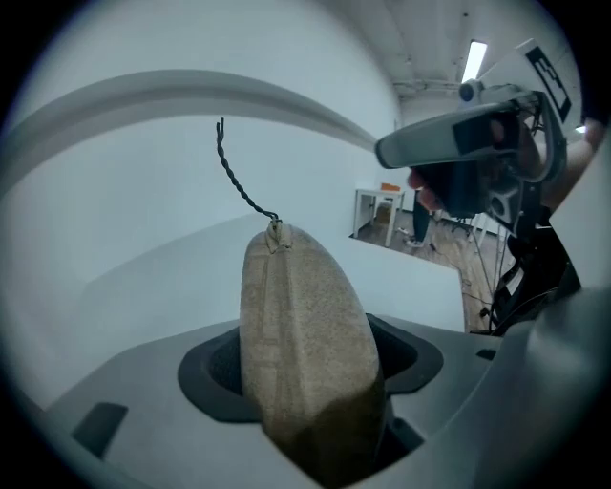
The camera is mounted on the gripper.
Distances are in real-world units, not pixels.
point-to-point distance the point at (435, 244)–the point at (437, 190) ... 290.0 cm
distance from the point at (426, 156) to the point at (317, 120) ... 144.9 cm
distance from the point at (398, 250) to the point at (427, 195) ... 224.4 cm
additional distance the point at (398, 250) beyond the point at (437, 190) ... 188.6 cm
depth of the point at (317, 120) ... 105.8 cm
excess range of the point at (435, 244) relative to the point at (200, 263) ... 169.1 cm
proximity winner the point at (426, 156) vs the point at (427, 195) ... The point at (426, 156)
